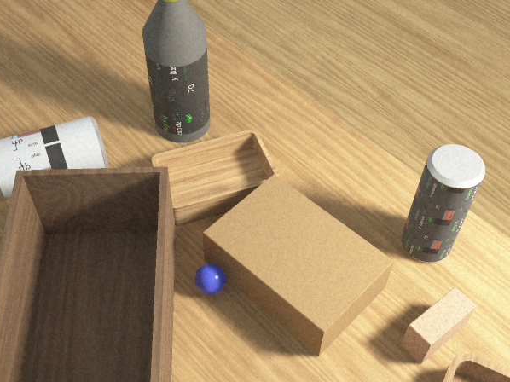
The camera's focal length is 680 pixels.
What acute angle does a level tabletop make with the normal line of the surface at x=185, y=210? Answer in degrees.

1

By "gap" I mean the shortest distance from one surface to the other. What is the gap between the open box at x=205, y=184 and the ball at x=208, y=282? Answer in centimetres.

6.9

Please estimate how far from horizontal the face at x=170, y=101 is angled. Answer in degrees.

90

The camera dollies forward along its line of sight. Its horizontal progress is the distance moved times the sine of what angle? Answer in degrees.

38

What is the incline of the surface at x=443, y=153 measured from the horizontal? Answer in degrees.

0

